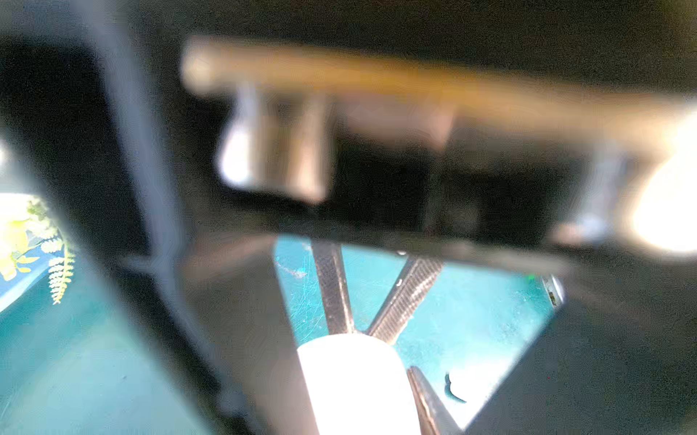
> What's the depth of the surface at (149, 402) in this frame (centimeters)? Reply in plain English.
The z-distance from the camera to the surface at (149, 402) is 26 cm.
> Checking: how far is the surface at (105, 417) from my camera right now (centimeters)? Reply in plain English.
Looking through the camera, the surface at (105, 417) is about 25 cm away.
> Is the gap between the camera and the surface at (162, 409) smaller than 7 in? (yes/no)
no
